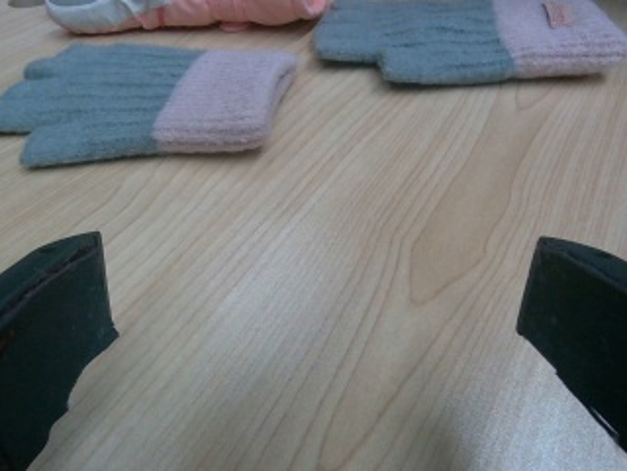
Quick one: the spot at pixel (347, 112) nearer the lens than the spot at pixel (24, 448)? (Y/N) N
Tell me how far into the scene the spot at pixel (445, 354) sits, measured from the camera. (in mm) 129 mm
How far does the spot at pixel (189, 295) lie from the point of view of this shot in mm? 142 mm
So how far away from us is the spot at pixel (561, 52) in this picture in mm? 223 mm
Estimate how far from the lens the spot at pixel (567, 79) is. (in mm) 234 mm
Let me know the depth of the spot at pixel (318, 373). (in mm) 125 mm
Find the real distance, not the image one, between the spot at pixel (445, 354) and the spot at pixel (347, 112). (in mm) 131 mm
